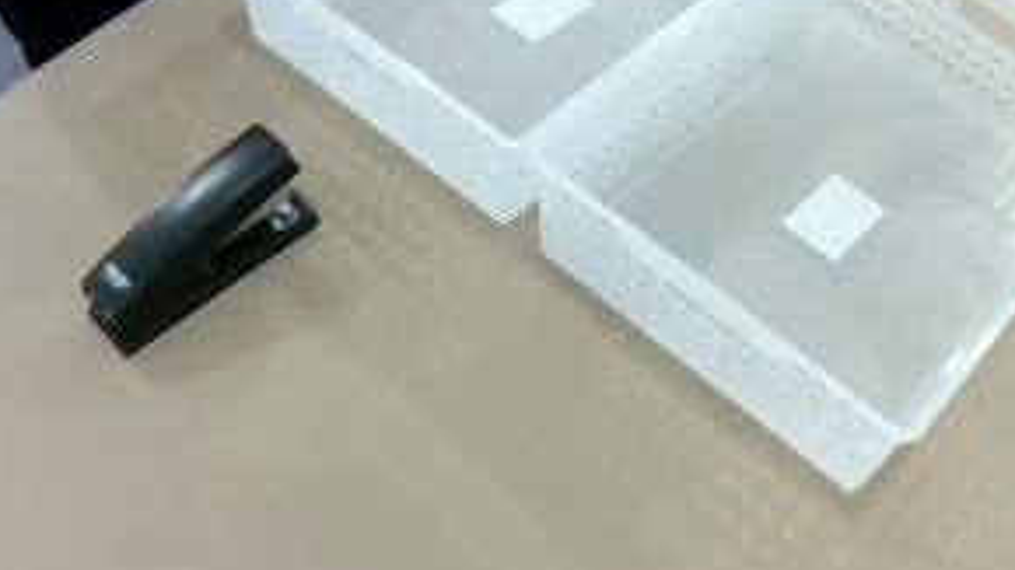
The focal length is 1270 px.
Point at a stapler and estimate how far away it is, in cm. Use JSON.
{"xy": [197, 239], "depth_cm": 56.2}
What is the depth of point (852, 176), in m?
0.661
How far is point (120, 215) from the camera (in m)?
0.620
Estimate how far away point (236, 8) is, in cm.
69.9
